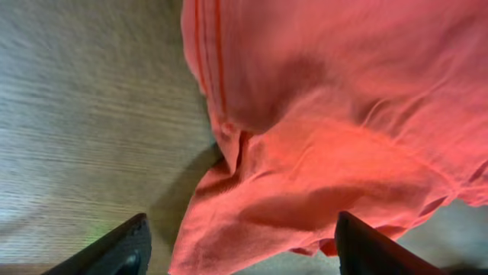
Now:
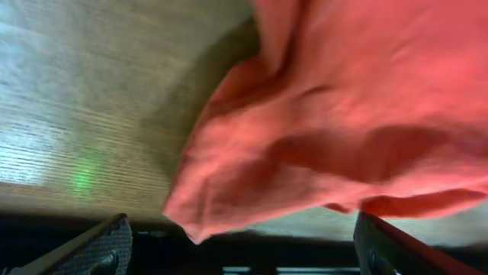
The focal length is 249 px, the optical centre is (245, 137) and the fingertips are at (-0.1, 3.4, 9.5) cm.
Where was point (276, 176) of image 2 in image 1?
[247, 234]
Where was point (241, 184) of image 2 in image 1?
[223, 243]
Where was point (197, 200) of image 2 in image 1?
[192, 259]
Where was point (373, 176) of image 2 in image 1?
[315, 225]
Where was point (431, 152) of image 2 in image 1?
[353, 203]
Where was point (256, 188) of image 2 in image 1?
[234, 245]
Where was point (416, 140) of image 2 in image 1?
[342, 196]
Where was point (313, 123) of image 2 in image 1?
[266, 194]
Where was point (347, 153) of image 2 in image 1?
[295, 212]
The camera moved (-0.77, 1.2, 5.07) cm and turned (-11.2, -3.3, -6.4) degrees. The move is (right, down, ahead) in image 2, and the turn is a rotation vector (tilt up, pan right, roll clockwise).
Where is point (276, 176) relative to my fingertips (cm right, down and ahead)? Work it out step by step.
In image 1: (247, 234)
Lens distortion: small
With the camera's turn undone = (247, 234) rotated by (11.2, 3.3, 6.4) degrees = (253, 182)
Parallax in x = 253 - 276 = -23 px
Pixels from centre = 253 - 245 = 8 px
Depth = (focal length * move right - pixels from centre * move ahead) / parallax = (249 * (-0.77) - 8 * 5.07) / (-23) = (-191.73 - 40.56) / (-23) = -232.29 / (-23) = 10.1 cm
Right of the camera = (x - centre x) * depth / focal length = (276 - 245) * 10.1 / 249 = 1.3 cm
Down from the camera = (y - centre y) * depth / focal length = (176 - 137) * 10.1 / 249 = 1.6 cm
From the fingertips = (right, down, depth) - fingertips = (1.3, 1.6, 10.1) - (-0.1, 3.4, 9.5) = (1.4, -1.8, 0.6) cm
Between the fingers? maybe
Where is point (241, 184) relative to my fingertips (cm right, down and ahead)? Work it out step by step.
In image 1: (223, 243)
Lens distortion: small, but the point shifts too little to triangulate reliably
Estimated depth ≈ 11.1 cm
Right of the camera = (x - centre x) * depth / focal length = (241 - 245) * 11.1 / 249 = -0.2 cm
Down from the camera = (y - centre y) * depth / focal length = (184 - 137) * 11.1 / 249 = 2.1 cm
From the fingertips = (right, down, depth) - fingertips = (-0.2, 2.1, 11.1) - (-0.1, 3.4, 9.5) = (-0.1, -1.3, 1.6) cm
Between the fingers? no
